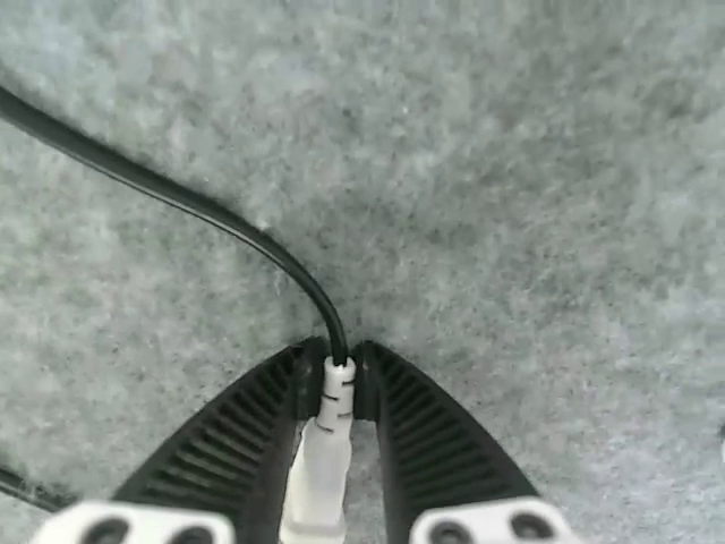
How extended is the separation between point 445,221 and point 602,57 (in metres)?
0.044

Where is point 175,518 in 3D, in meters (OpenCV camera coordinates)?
(-0.028, 0.034, 0.072)

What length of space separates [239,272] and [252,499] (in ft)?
0.159

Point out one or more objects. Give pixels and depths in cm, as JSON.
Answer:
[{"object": "plug", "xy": [321, 447], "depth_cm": 12.1}]

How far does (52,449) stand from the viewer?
12.4 cm

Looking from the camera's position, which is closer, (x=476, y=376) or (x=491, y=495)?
(x=491, y=495)

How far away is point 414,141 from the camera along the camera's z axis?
0.104 m

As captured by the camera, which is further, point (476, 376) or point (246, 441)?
point (476, 376)

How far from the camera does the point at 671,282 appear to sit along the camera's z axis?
11.9 centimetres

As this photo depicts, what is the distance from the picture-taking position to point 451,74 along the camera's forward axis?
101 millimetres

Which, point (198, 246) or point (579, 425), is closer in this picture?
point (198, 246)

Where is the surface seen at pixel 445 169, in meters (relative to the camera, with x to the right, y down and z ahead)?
(0.015, -0.022, 0.107)

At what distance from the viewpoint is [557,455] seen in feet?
0.438

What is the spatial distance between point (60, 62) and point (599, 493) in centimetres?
16.1

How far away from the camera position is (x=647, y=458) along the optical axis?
0.445 feet

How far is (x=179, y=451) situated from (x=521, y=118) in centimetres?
9.0

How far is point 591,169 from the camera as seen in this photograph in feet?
0.357

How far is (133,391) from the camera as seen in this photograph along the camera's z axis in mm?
120
